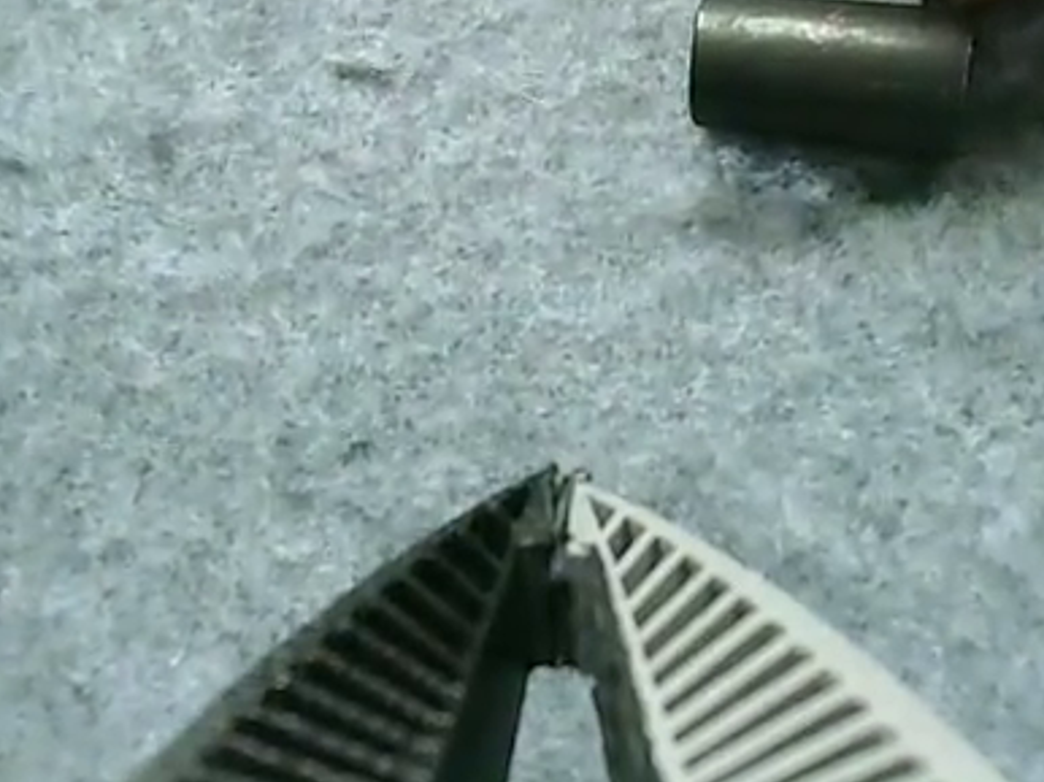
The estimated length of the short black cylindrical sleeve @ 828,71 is 3 centimeters.
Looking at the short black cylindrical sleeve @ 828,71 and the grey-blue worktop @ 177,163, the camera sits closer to the short black cylindrical sleeve.
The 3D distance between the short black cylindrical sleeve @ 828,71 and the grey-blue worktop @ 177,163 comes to 10 centimeters.
